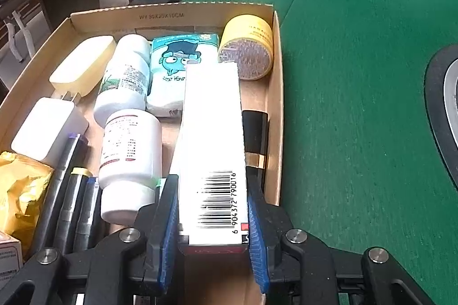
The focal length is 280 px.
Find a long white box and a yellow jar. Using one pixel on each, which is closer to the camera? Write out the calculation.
Long white box: pixel (211, 143), depth ≈ 11.3 cm
Yellow jar: pixel (247, 47), depth ≈ 18.2 cm
Comparison: 11.3 < 18.2
Answer: long white box
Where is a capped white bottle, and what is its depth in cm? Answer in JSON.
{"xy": [128, 161], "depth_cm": 13.0}
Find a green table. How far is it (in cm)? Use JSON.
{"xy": [370, 71], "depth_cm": 19.8}
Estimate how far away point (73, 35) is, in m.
0.247
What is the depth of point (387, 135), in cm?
16.0
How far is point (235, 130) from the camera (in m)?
0.116
